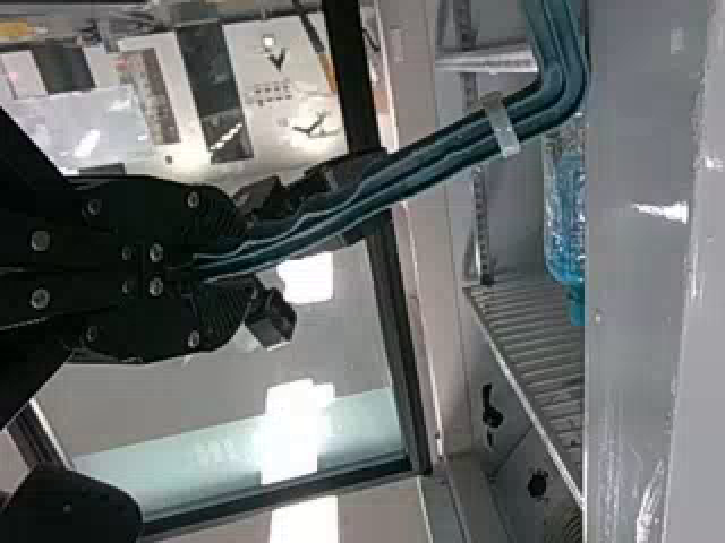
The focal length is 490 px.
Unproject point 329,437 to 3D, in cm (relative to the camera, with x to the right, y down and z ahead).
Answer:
(-6.3, 33.0, 98.1)

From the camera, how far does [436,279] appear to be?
2.638 feet

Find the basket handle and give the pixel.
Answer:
(404,170)

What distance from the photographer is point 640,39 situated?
0.111 meters

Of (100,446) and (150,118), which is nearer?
(150,118)

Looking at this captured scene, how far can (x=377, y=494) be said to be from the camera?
101.7cm

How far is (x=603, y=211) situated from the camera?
0.141 meters

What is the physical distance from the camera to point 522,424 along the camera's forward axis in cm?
91.6

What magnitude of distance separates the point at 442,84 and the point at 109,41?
0.460 m

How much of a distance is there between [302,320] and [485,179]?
396 millimetres

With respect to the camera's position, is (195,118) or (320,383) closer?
(195,118)

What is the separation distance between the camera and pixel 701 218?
10.9cm

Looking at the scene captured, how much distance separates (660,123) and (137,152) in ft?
2.538

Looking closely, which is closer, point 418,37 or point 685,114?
point 685,114

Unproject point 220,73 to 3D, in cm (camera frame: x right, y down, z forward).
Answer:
(-20.0, -28.3, 71.7)

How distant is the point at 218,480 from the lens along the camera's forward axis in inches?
40.03

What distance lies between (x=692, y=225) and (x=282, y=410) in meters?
0.916

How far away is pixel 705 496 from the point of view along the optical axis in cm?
14.8
